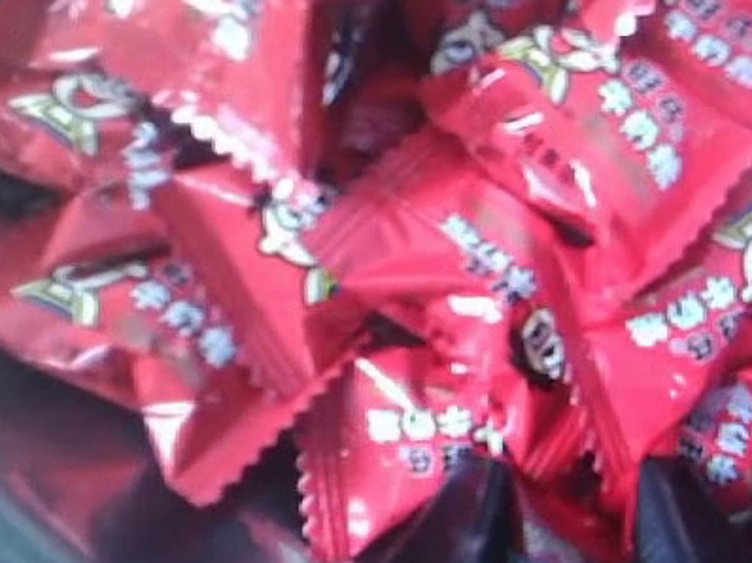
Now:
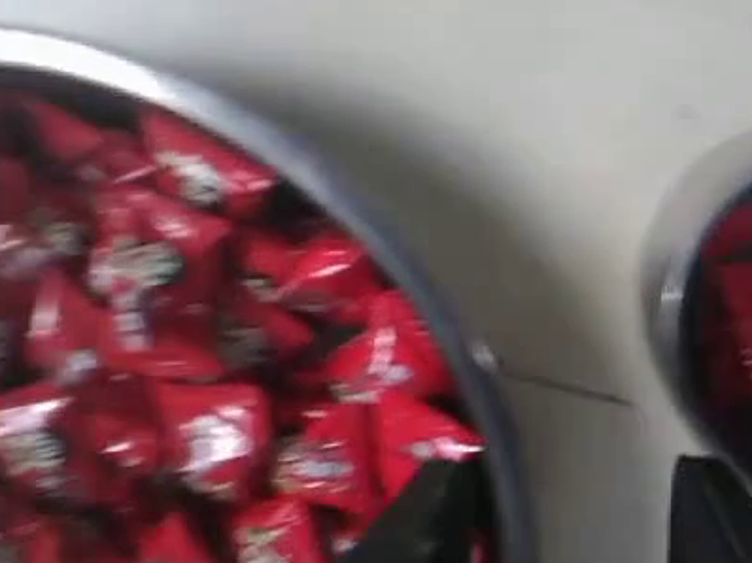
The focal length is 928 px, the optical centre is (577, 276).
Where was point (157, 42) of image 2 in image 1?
out of view
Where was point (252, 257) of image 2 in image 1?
out of view
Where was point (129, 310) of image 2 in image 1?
out of view
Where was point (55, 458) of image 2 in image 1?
out of view
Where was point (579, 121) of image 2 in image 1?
out of view
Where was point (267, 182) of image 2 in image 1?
out of view
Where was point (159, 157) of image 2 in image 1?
out of view
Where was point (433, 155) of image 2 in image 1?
out of view
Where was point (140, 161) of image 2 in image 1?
out of view
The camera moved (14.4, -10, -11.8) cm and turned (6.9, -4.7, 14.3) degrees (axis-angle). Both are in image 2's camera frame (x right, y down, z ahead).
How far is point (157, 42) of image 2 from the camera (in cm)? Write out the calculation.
Match in image 1: out of view, so can't triangulate
Depth by eye ≈ 22.6 cm
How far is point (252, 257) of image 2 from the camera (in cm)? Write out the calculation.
Match in image 1: out of view, so can't triangulate
Depth by eye ≈ 21.3 cm
